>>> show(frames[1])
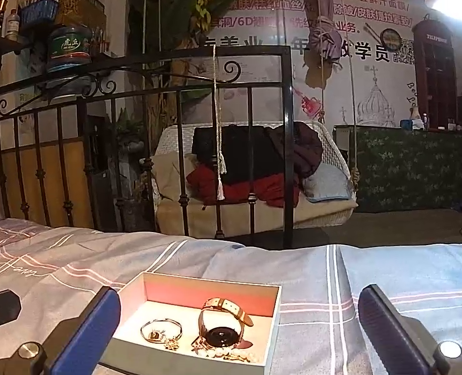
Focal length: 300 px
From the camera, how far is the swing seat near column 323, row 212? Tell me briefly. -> About 1.45 metres.
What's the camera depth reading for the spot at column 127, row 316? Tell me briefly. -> Depth: 0.36 metres.
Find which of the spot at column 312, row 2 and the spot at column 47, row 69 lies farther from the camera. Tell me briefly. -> Looks like the spot at column 312, row 2.
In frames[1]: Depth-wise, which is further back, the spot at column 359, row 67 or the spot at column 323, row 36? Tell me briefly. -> Farther: the spot at column 359, row 67
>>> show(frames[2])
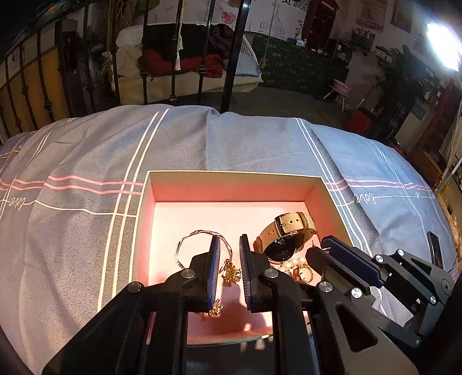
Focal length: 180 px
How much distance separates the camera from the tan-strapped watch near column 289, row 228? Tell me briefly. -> The camera is 0.14 metres from the tan-strapped watch near column 289, row 228.
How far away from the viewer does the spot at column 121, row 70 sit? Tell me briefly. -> 0.82 metres, roughly.
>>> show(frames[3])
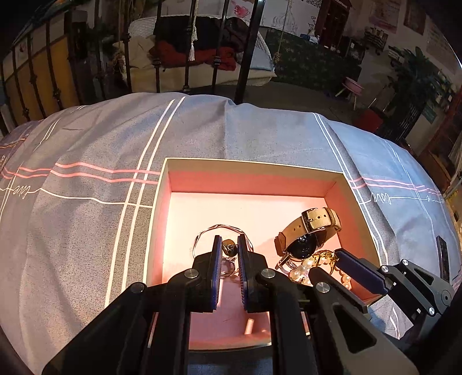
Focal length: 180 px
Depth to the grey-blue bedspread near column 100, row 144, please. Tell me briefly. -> It's about 0.19 metres away.
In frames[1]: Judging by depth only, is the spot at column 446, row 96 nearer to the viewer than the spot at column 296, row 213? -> no
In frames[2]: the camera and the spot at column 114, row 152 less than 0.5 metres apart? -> yes
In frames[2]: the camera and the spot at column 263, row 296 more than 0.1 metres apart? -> no
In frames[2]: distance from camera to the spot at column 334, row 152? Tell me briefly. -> Its depth is about 0.32 metres.
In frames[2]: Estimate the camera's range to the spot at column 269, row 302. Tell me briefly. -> Approximately 0.07 metres.
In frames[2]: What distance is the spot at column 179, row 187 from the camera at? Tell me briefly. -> 0.18 metres, roughly.
